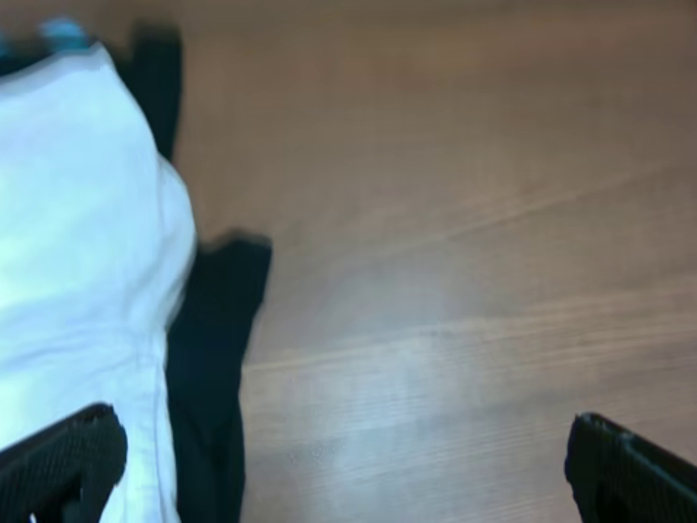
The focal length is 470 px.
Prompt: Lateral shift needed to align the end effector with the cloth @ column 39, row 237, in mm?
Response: Centering the tool tip on the cloth @ column 39, row 237 calls for a sideways translation of 229 millimetres left.

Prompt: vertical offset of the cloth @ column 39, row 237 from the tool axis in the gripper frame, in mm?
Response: The up/down offset of the cloth @ column 39, row 237 from the tool axis, in the end effector's frame, is 66 millimetres down.

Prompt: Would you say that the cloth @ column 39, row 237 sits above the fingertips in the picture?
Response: Yes.

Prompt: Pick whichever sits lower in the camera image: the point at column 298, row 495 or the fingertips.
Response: In the camera image, the point at column 298, row 495 appears lower than the fingertips.

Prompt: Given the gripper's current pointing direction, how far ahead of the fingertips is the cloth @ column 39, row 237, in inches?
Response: Depth-wise, along the approach, the cloth @ column 39, row 237 lies in front of the fingers by 10 inches.

